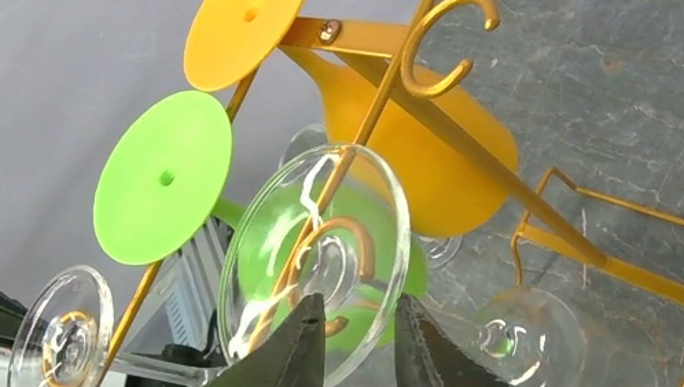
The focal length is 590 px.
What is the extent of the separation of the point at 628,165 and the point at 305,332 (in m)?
0.435

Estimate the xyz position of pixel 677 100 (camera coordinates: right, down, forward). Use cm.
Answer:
(26.7, -7.3, 46.5)

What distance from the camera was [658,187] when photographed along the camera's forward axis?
0.448m

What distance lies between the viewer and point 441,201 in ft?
0.996

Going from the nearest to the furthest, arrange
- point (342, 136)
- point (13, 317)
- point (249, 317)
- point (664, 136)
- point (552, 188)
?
point (249, 317) → point (342, 136) → point (13, 317) → point (664, 136) → point (552, 188)

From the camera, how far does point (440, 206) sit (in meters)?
0.306

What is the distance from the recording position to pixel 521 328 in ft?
1.555

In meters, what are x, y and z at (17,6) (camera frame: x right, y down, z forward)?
(-0.332, -0.190, 0.631)

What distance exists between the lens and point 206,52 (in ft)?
0.825

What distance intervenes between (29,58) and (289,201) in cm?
59.3

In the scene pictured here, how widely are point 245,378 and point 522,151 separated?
0.497 metres

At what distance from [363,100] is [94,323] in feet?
0.483

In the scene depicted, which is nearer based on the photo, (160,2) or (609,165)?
(609,165)

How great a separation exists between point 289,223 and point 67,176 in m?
0.663

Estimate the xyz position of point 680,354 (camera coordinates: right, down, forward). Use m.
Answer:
(0.233, 0.111, 0.389)

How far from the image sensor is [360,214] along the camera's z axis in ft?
0.550

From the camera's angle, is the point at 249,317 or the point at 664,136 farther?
the point at 664,136

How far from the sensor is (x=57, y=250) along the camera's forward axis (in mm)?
816

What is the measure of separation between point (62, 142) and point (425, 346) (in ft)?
2.382

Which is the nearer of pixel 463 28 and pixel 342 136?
pixel 342 136

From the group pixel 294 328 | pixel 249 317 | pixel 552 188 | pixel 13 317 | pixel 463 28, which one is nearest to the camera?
pixel 294 328

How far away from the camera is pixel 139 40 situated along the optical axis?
69.7cm

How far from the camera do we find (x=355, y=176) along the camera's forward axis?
172 mm
